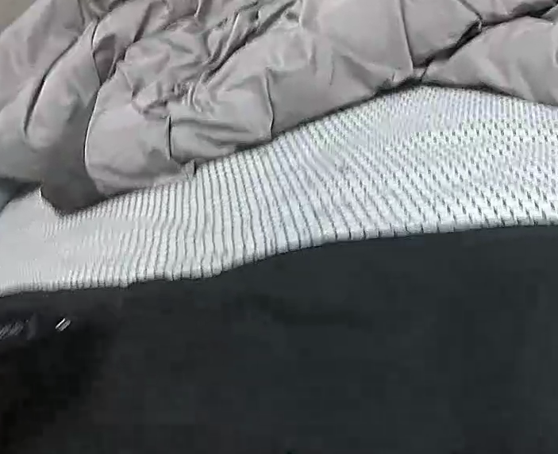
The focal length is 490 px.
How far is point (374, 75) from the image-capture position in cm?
53.6

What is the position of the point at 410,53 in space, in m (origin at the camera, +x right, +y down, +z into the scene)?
(0.139, -0.204, 0.519)

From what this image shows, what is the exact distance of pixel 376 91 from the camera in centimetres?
54.7

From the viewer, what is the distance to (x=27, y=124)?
683 mm

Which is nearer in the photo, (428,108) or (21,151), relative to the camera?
(428,108)

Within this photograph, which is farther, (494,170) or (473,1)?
(473,1)

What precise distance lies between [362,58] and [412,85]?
6.7cm

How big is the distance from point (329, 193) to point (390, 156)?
67 millimetres

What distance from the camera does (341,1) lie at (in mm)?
541

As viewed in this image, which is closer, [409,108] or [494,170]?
[494,170]

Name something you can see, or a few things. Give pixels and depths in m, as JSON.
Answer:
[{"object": "crumpled grey duvet", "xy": [427, 24], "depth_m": 0.503}]

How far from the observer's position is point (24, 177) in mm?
718

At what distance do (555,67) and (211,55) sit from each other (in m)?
0.423

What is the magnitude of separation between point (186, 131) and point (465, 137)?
316 millimetres

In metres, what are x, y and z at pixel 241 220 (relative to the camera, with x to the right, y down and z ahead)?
(-0.032, -0.006, 0.417)

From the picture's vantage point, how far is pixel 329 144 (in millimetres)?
484

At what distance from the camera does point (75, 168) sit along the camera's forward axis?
1.970ft

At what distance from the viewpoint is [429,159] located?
393 millimetres
